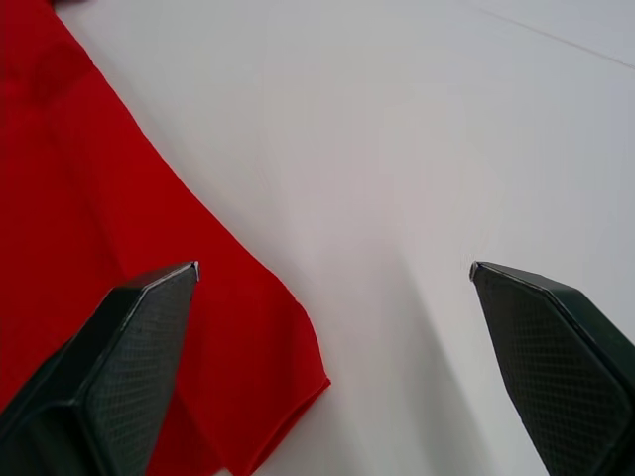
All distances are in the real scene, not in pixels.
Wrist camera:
direct distance the spot at <177, 205>–the spot at <263, 328>: 6.2 cm
the spot at <69, 86> distance to camera: 18.3 cm
the spot at <263, 328> camera distance: 12.3 cm
